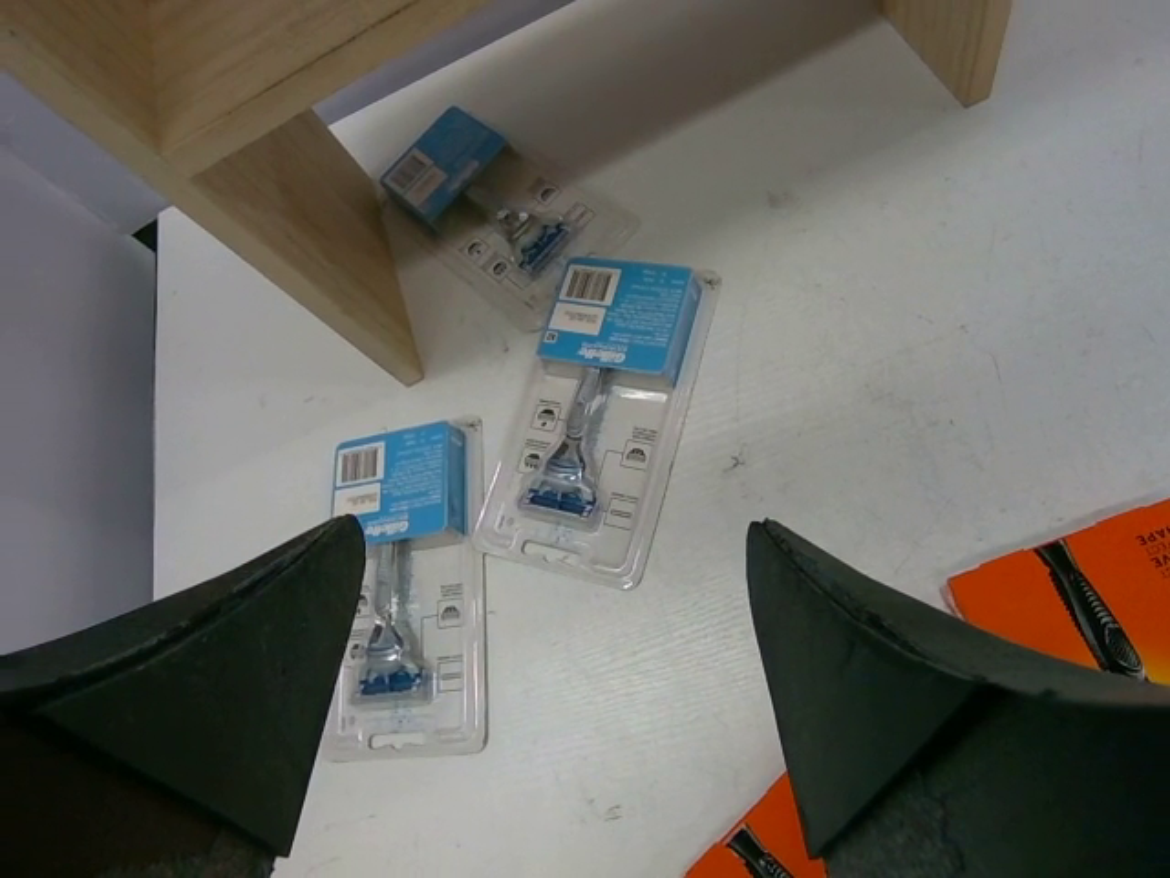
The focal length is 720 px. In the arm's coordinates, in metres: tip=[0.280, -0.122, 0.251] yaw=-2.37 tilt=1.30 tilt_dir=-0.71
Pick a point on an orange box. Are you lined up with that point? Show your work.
Orange box: at (1083, 599)
Spot straight below the gripper: (722, 661)
Gap right in the image ~ 0.155 m
Gap up in the image ~ 0.017 m
Image right, in the arm's axes = (cos(yaw), sin(yaw)) = (cos(-2.37), sin(-2.37)) = (-0.717, -0.697)
Image up, in the arm's axes = (-sin(yaw), cos(yaw)) = (0.697, -0.717)
Move = gap right * image right + gap up * image up = 0.155 * (-0.717, -0.697) + 0.017 * (0.697, -0.717) = (-0.099, -0.120) m
Target = tip + move = (0.280, -0.122) + (-0.099, -0.120) = (0.181, -0.242) m
Distance to move = sqrt((-0.099)**2 + (-0.120)**2) = 0.156 m
Lined up (within 0.02 m)? 0.156 >= 0.02, so no
